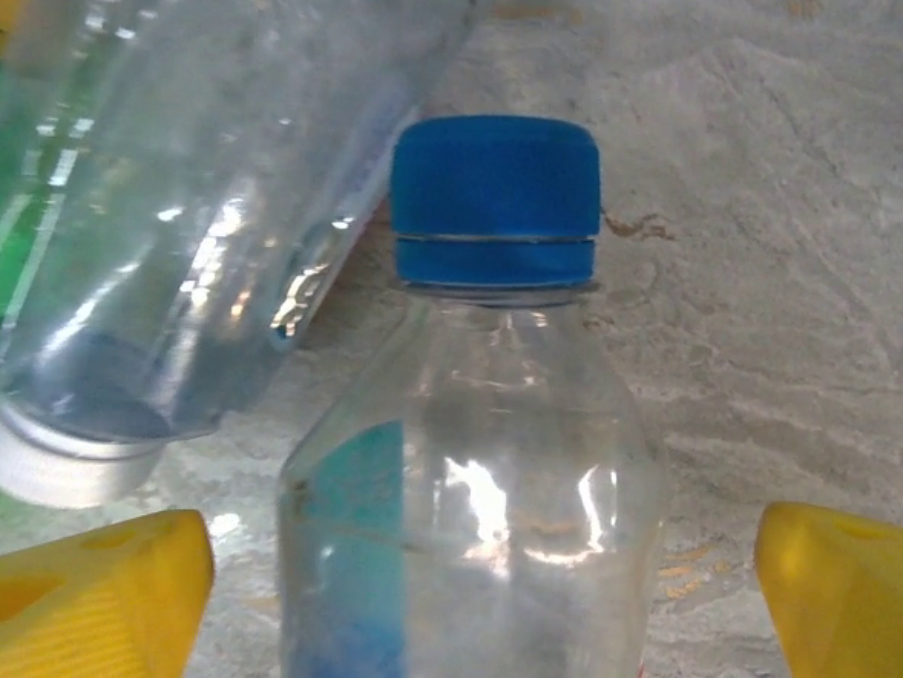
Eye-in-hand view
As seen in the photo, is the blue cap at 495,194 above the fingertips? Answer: yes
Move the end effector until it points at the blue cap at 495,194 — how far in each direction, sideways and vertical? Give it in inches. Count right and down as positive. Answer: (0.0, -2.0)
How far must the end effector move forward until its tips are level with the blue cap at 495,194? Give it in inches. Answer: 0.4
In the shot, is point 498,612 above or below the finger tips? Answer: below
